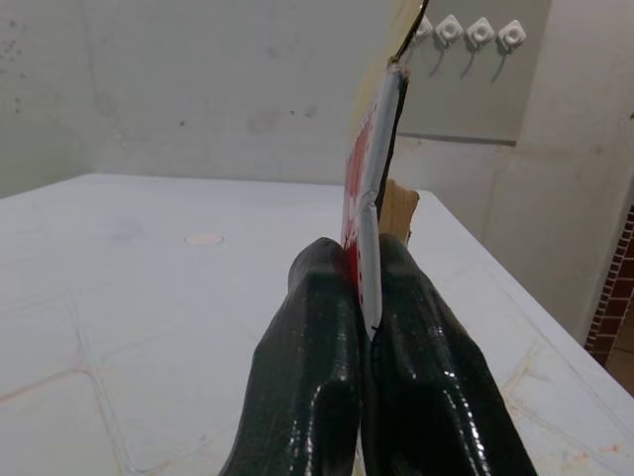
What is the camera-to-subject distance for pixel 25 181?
3.003 ft

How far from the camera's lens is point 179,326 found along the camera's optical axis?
1.061 ft

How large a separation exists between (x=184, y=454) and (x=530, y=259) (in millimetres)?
905

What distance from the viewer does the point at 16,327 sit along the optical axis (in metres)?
0.31

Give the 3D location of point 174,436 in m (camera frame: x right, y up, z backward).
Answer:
(-0.079, -0.113, -0.222)

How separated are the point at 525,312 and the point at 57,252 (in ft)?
1.66

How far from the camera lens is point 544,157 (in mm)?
855

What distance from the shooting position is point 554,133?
840mm

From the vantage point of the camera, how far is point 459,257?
51.4 cm

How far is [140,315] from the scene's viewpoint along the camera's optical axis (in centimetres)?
33.6

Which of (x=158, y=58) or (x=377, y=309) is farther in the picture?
(x=158, y=58)

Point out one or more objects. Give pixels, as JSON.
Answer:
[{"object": "carton", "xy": [371, 178]}]

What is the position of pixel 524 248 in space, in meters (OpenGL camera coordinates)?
(0.478, -0.034, -0.910)

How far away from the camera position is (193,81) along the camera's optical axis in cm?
86.0

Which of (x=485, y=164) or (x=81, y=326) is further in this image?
(x=485, y=164)

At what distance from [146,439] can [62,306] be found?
18.0cm

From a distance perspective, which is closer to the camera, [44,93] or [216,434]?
[216,434]

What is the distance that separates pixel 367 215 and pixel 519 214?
0.94 meters
